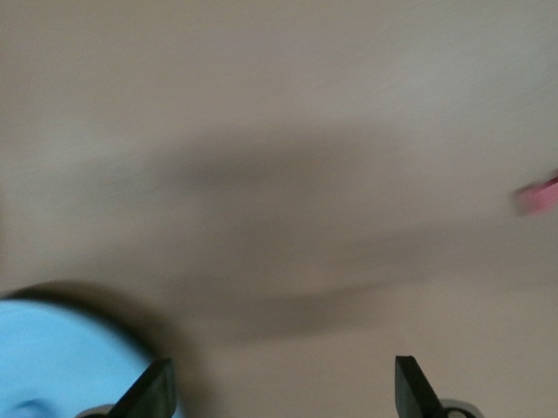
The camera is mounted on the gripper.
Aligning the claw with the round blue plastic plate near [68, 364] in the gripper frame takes 156 millimeters to the left and 46 millimeters down.
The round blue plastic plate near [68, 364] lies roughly 185 millimeters from the fingertips.
